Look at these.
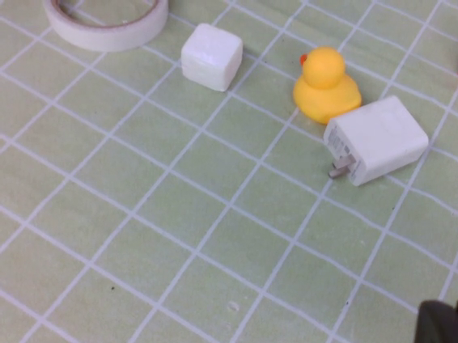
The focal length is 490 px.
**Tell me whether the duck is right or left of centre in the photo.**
right

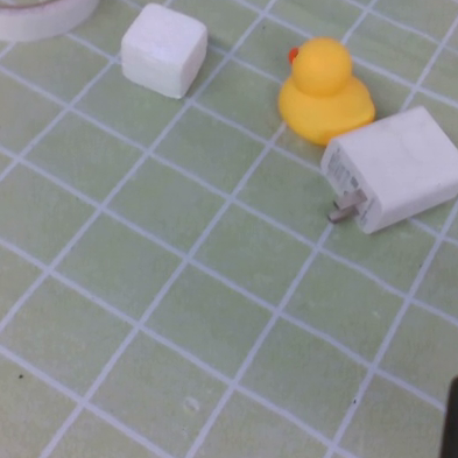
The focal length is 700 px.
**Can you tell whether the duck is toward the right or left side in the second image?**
right

